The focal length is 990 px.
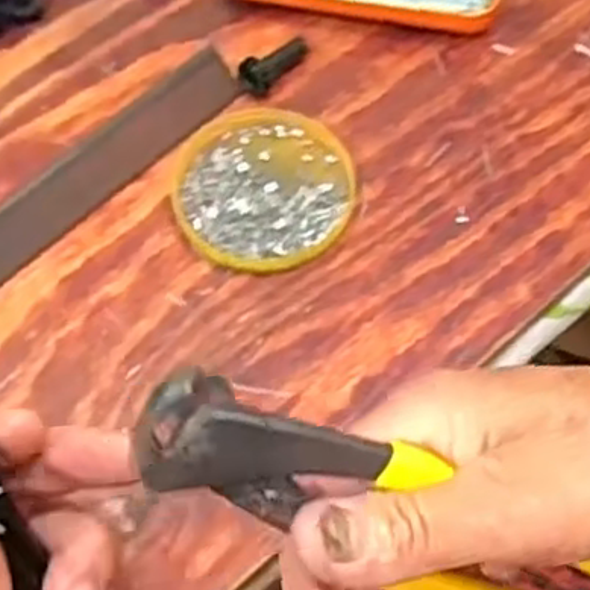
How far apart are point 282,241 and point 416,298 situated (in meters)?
0.067

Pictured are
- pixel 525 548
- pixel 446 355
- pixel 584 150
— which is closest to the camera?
pixel 525 548

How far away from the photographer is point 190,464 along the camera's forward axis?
0.800 feet

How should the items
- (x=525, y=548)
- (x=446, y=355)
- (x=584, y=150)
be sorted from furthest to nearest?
(x=584, y=150), (x=446, y=355), (x=525, y=548)

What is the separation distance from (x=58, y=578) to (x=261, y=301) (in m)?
0.202

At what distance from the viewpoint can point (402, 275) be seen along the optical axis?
45.5 centimetres

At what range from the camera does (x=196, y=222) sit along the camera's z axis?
1.536 feet

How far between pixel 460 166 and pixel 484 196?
0.021 m

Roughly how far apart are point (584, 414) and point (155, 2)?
388mm

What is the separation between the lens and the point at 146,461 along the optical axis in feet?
0.795

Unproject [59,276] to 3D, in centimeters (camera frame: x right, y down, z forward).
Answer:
(-10.7, -0.8, 46.7)

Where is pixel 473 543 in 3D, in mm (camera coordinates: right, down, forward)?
(45, 62, 241)

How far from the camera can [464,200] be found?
477mm

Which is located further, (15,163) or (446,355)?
(15,163)

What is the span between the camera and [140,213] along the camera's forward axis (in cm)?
48.0

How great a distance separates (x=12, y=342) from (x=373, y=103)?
0.209 metres

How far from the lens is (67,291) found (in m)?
0.463

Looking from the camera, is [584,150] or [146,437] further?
[584,150]

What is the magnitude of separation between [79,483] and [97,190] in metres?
0.230

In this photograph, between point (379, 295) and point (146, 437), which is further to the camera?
point (379, 295)

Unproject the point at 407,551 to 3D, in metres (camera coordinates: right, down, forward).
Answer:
(0.028, 0.065, 0.246)

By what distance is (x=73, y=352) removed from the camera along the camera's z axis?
0.448 meters

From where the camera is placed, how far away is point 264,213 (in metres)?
0.472
